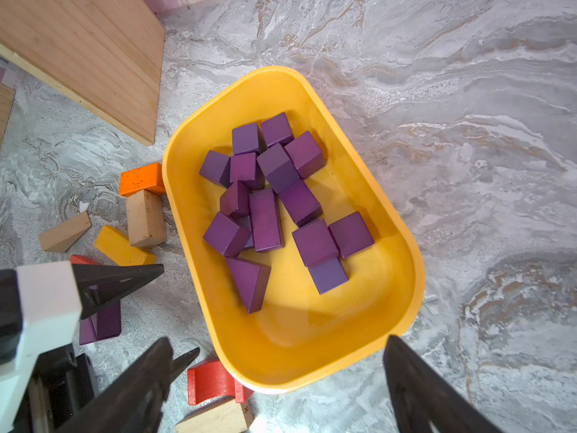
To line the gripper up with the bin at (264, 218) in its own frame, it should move 0.4 inches left and 1.1 inches down.
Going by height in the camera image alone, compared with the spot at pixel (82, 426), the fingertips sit higher.
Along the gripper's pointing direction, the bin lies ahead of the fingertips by 6.2 inches.
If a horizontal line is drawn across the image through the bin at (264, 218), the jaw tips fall below it.
